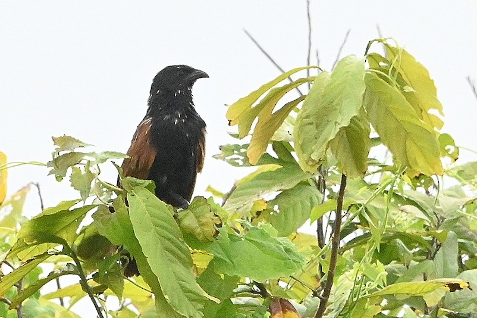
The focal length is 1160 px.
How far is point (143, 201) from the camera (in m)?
1.313
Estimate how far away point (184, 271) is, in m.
1.294
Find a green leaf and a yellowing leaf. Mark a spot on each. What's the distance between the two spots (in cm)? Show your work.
Green leaf: pixel (165, 252), depth ≈ 129.6 cm
Yellowing leaf: pixel (328, 109), depth ≈ 127.6 cm
Gap in the image plane ≈ 23.9 cm
Depth gap = 129.6 - 127.6 = 2.0 cm
Distance = √(gap in the image plane² + depth gap²) = √(23.9² + 2.0²) = 24.0 cm
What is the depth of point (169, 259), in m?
1.294
